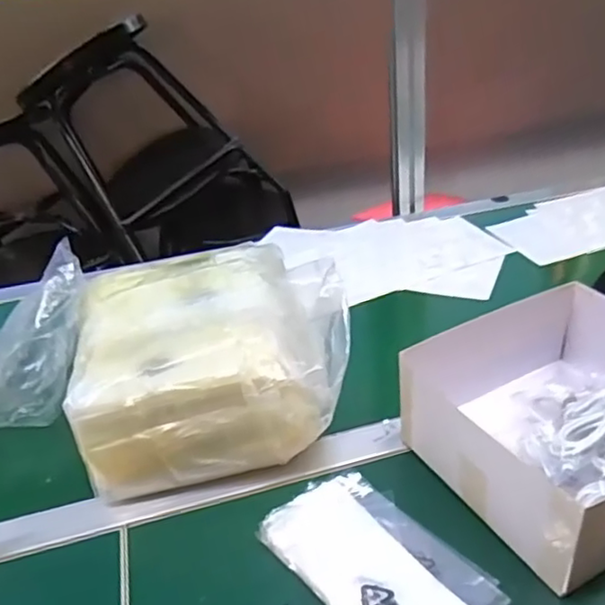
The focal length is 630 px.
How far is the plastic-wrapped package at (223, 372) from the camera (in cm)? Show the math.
Endpoints: (71, 372), (345, 372)
True span ≈ 25.3 cm
Apparent span = 345 − 71 = 274 px
Distance = focal length × true span / apparent span = 630 × 25.3 / 274 = 58.2 cm
